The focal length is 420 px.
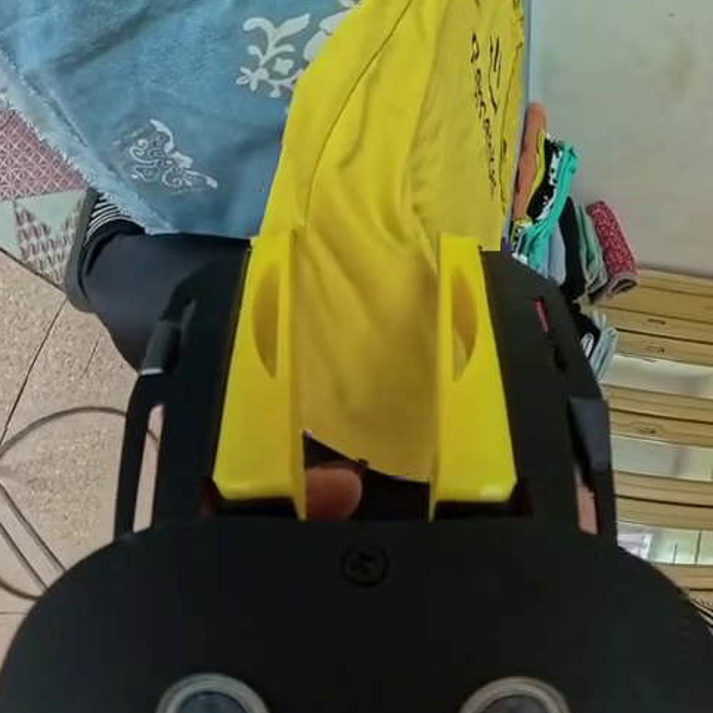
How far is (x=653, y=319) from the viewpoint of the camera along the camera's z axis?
5.727 feet

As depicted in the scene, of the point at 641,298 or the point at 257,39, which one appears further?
the point at 641,298

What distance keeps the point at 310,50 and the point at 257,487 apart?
0.194 meters

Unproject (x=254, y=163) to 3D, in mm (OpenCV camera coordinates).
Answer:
(-70, -127, 253)

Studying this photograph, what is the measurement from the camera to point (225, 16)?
0.141 metres

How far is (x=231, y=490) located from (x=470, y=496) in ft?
0.130

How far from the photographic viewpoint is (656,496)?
1581 millimetres

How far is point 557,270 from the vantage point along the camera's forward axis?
140.6cm

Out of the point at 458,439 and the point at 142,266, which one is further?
the point at 142,266

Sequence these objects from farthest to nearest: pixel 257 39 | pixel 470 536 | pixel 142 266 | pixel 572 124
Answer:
pixel 572 124 → pixel 142 266 → pixel 257 39 → pixel 470 536

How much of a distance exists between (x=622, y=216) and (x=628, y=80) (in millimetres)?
747

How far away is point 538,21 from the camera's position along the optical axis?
2.827 ft

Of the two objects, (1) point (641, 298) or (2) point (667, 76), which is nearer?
(2) point (667, 76)

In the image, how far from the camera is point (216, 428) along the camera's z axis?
7.4cm

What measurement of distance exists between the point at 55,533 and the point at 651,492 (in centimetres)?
212.3

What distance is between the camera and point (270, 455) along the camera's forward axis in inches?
2.83

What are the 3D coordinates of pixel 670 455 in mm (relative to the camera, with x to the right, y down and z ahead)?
(1448, 551, 1632)

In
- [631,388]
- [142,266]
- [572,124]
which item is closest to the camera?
[142,266]

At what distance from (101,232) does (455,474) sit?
524mm

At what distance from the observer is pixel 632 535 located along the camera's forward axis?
1.680 metres

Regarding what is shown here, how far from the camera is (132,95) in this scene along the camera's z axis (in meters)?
0.199

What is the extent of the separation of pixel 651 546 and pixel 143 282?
222.7cm

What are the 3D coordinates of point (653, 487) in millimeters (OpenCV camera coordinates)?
(1317, 674, 1598)
